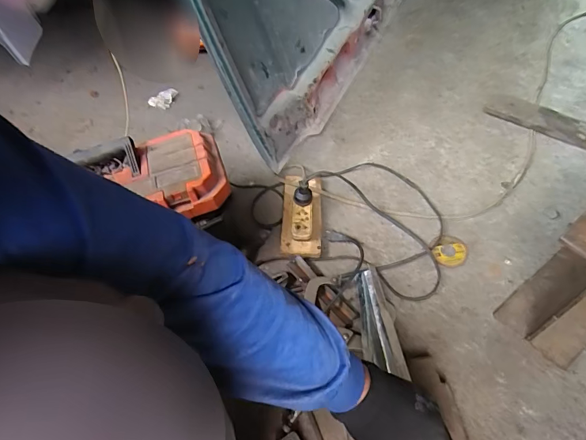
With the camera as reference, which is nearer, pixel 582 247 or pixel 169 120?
pixel 582 247

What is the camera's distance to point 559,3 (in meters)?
1.21

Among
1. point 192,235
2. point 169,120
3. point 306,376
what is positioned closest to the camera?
point 192,235

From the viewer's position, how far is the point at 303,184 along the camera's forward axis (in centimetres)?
74.8

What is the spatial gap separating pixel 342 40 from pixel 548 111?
0.55 meters

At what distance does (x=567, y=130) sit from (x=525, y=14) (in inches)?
22.88

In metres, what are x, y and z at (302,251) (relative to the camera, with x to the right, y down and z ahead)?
(0.019, 0.063, 0.755)

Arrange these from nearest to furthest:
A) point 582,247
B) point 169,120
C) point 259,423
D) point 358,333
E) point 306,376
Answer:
point 306,376, point 582,247, point 259,423, point 358,333, point 169,120

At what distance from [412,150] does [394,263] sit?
31.0 centimetres

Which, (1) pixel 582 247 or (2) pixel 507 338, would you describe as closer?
(1) pixel 582 247

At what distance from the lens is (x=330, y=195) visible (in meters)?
0.82

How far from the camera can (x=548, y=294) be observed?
651 millimetres

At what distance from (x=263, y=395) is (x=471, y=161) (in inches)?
28.19

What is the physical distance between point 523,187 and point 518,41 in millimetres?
586

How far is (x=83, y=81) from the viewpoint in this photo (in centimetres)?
118.9

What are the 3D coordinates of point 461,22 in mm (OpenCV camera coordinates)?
(553, -645, 1207)

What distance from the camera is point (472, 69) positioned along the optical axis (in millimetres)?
1054

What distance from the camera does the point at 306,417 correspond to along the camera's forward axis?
593 mm

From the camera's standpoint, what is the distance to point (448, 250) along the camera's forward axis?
2.391 ft

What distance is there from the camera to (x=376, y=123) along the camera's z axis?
3.166ft

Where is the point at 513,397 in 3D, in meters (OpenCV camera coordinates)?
(0.335, 0.268, 0.568)

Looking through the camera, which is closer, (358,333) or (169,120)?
(358,333)

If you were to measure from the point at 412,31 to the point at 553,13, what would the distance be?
458mm
